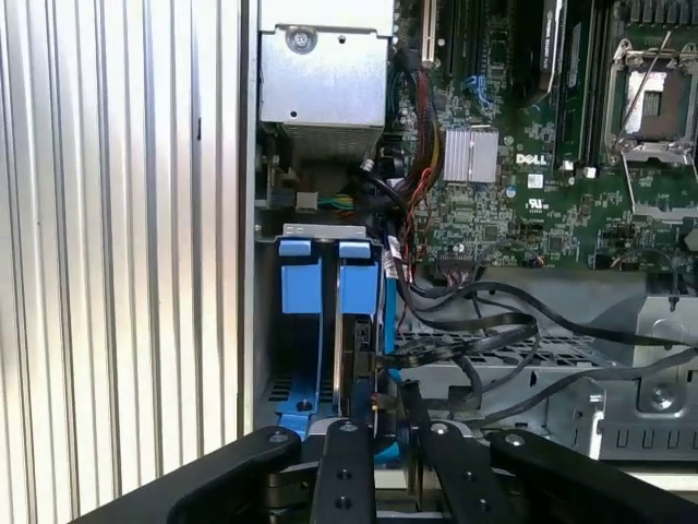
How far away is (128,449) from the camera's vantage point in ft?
1.289

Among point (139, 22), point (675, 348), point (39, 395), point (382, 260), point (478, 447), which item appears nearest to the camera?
point (478, 447)

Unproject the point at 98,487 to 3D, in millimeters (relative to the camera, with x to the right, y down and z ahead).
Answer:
(-231, 203, 395)

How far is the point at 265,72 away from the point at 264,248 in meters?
0.089

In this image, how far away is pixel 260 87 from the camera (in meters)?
0.210

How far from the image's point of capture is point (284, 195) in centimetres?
24.3

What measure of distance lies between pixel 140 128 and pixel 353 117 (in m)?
0.240

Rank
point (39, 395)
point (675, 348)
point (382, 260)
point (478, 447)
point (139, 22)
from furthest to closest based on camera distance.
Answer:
1. point (39, 395)
2. point (139, 22)
3. point (675, 348)
4. point (382, 260)
5. point (478, 447)

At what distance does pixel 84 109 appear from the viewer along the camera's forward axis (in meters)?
0.361

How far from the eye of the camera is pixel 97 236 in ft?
1.222

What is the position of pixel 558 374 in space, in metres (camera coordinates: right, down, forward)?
(0.148, 0.075, 0.301)

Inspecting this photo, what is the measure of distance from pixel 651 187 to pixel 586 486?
0.380m

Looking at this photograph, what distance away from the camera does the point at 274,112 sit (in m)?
0.211

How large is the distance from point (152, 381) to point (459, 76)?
375mm

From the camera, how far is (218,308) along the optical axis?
1.265 feet

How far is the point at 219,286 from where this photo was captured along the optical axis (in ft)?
1.259

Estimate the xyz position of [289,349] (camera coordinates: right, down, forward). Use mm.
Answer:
(-47, 65, 344)

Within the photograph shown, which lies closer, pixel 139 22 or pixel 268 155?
pixel 268 155

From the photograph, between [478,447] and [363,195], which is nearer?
[478,447]

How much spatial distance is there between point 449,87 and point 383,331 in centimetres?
22.2

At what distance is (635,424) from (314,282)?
0.260 metres

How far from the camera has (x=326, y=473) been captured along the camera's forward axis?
8.6cm

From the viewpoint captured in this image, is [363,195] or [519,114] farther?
[519,114]
